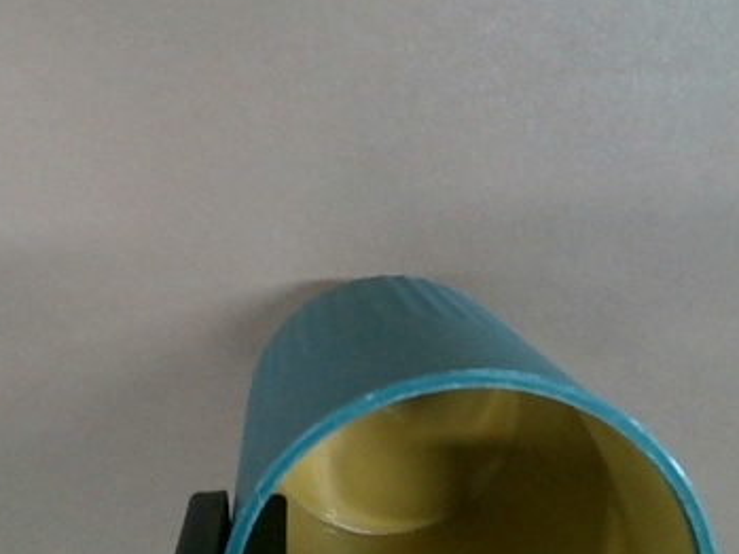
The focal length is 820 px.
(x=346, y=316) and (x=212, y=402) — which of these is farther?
(x=212, y=402)

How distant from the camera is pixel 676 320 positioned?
0.259 m

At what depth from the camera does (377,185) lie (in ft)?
0.794

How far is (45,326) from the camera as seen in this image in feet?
0.792

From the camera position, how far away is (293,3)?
22.9 cm

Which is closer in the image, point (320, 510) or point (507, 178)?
point (320, 510)

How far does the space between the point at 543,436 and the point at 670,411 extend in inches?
3.16

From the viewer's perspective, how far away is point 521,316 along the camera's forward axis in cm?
25.4

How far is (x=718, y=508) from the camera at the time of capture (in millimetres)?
272

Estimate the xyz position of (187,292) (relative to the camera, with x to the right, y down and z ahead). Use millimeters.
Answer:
(-55, 5, 243)

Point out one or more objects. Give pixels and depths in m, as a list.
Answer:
- cup [488, 523]: 0.207 m

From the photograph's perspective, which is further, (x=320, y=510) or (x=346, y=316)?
(x=320, y=510)

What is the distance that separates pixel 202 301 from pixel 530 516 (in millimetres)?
110

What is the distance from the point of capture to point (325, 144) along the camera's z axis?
0.238 meters

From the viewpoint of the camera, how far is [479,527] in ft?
0.683

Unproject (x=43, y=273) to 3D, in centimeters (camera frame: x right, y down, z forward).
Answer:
(-9.8, -0.1, 23.8)

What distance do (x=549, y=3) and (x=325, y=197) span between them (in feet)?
0.279

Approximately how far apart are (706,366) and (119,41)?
0.202m
